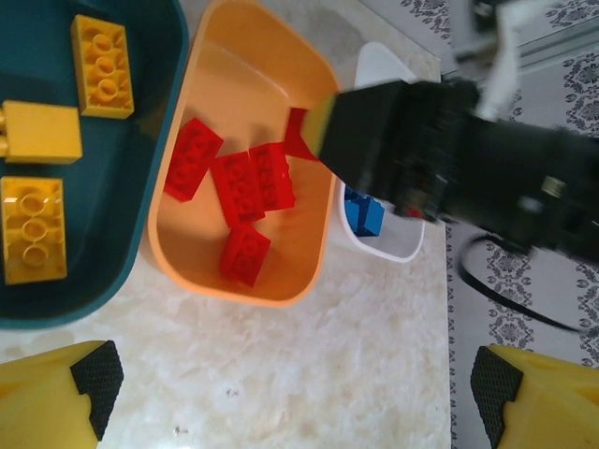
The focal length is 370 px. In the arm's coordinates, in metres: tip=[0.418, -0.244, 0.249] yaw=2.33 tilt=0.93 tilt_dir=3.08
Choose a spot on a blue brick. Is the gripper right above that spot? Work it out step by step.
Blue brick: at (364, 215)
Going straight down, the gripper lands at: (97, 310)
Error right in the image ~ 0.296 m
Error up in the image ~ 0.091 m
Image right, in the arm's axes = (cos(yaw), sin(yaw)) = (cos(2.33), sin(2.33)) = (-0.688, 0.725)
Image up, in the arm's axes = (-sin(yaw), cos(yaw)) = (-0.725, -0.688)
Move = error right * image right + error up * image up = 0.296 * (-0.688, 0.725) + 0.091 * (-0.725, -0.688) = (-0.270, 0.152) m
New position = tip + move = (0.418, -0.244) + (-0.270, 0.152) = (0.148, -0.092) m
Length of the move = sqrt((-0.270)**2 + 0.152**2) = 0.310 m
Lined up (within 0.02 m)? 0.310 >= 0.02, so no
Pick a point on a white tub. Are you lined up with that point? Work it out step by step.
White tub: at (398, 251)
Going straight down, the gripper lands at: (97, 310)
Error right in the image ~ 0.338 m
Error up in the image ~ 0.050 m
Image right, in the arm's axes = (cos(yaw), sin(yaw)) = (cos(2.33), sin(2.33)) = (-0.688, 0.725)
Image up, in the arm's axes = (-sin(yaw), cos(yaw)) = (-0.725, -0.688)
Move = error right * image right + error up * image up = 0.338 * (-0.688, 0.725) + 0.050 * (-0.725, -0.688) = (-0.269, 0.211) m
New position = tip + move = (0.418, -0.244) + (-0.269, 0.211) = (0.149, -0.033) m
Length of the move = sqrt((-0.269)**2 + 0.211**2) = 0.342 m
Lined up (within 0.02 m)? 0.342 >= 0.02, so no
